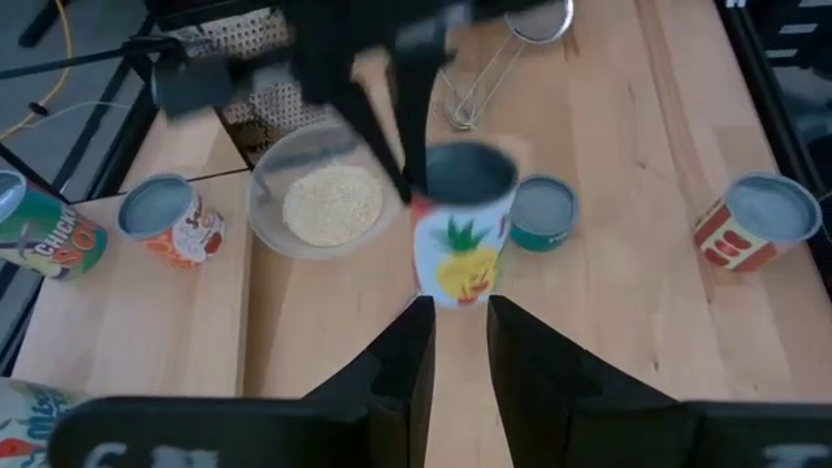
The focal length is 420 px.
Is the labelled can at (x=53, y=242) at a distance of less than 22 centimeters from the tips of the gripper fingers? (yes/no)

No

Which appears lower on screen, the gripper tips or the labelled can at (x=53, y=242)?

The gripper tips

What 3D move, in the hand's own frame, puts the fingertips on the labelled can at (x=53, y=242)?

Left: 32.2 centimeters, then down: 6.9 centimeters, then forward: 23.4 centimeters

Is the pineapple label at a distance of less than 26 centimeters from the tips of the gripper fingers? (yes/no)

Yes

